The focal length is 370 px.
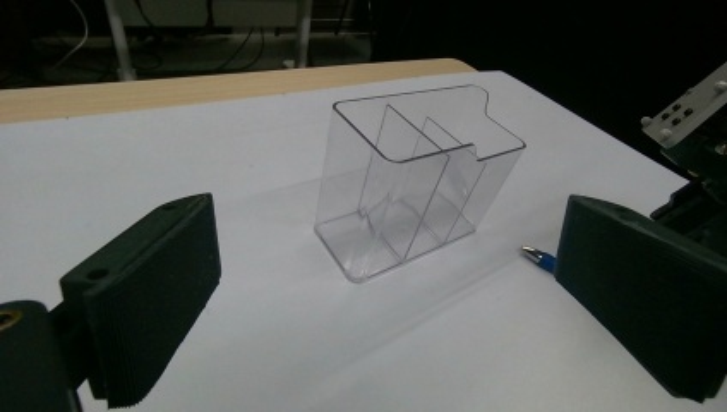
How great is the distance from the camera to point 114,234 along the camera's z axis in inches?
9.51

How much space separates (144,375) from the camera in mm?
67

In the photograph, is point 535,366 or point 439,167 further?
point 535,366

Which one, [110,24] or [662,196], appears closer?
[662,196]

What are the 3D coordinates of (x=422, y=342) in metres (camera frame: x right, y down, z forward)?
(0.036, 0.084, 0.228)

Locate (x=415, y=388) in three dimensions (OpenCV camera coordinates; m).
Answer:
(0.029, 0.102, 0.207)

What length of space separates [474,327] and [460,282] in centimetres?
3.5

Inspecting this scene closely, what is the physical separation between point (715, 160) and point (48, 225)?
40.2 centimetres

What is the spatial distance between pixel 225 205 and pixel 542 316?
9.57 inches

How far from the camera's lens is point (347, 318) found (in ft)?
0.756

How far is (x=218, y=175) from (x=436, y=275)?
18.8 cm

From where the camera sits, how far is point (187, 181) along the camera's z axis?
11.39 inches

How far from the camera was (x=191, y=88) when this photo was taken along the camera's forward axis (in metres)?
0.424

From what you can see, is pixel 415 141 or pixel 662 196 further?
pixel 662 196

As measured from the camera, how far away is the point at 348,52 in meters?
2.179

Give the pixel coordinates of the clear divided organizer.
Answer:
[408, 194]

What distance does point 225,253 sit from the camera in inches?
9.73

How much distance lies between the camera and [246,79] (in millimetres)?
466
